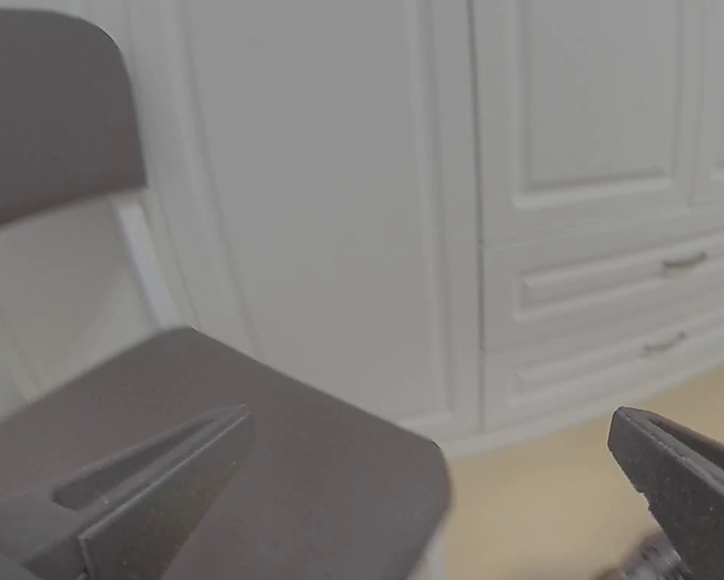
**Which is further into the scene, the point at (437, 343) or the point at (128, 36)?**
the point at (437, 343)

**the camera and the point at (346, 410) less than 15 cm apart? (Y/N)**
N

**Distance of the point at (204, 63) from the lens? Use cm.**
around 38.6 cm

